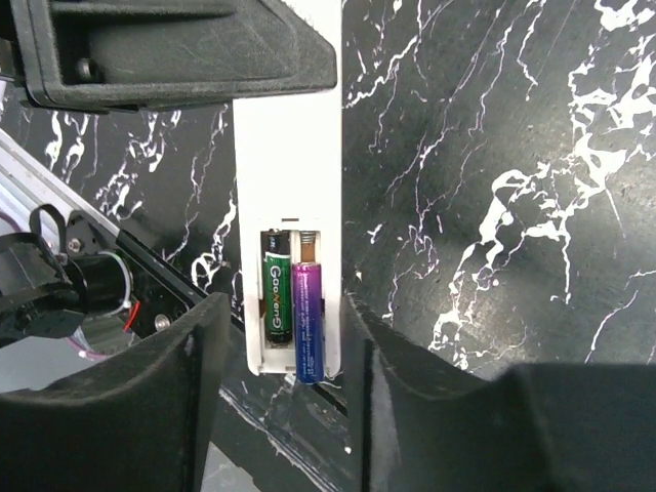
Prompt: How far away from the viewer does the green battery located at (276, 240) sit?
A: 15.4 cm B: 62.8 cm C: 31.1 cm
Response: A

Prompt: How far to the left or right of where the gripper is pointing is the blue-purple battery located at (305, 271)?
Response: Right 0.8 cm

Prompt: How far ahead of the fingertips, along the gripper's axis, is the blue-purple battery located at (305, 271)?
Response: 1.1 cm

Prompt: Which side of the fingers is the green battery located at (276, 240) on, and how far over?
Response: Left 0.2 cm

